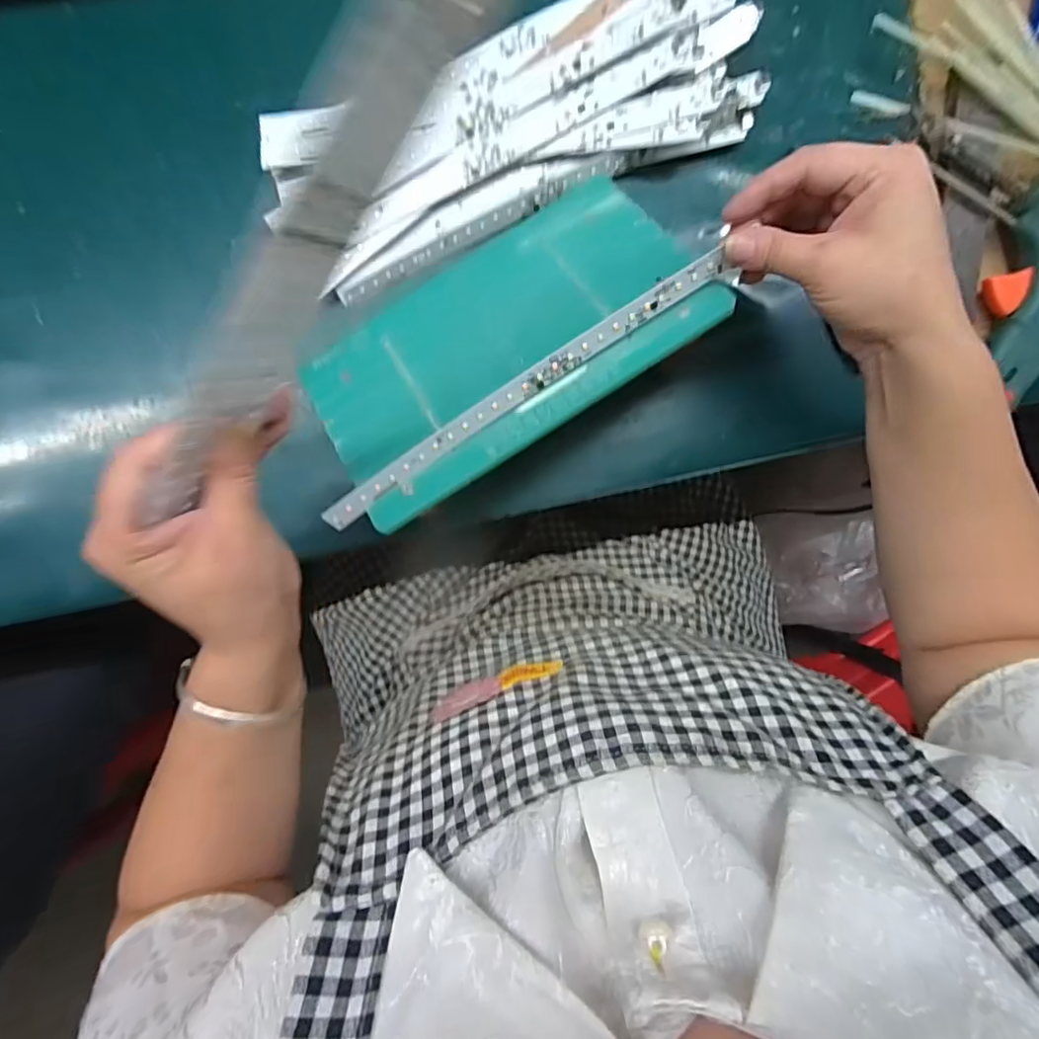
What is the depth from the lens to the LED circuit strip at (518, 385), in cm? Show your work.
Opposite edges: (330, 526), (724, 252)
Actual span parallel to the image plane: about 26.8 cm
Span in pixels = sqrt((724 - 330)^2 + (526 - 252)^2) = 480 px
Focal length: about 570 px
Distance from the camera = focal length * actual span / span in pixels = 570 * 26.8 / 480 = 31.8 cm
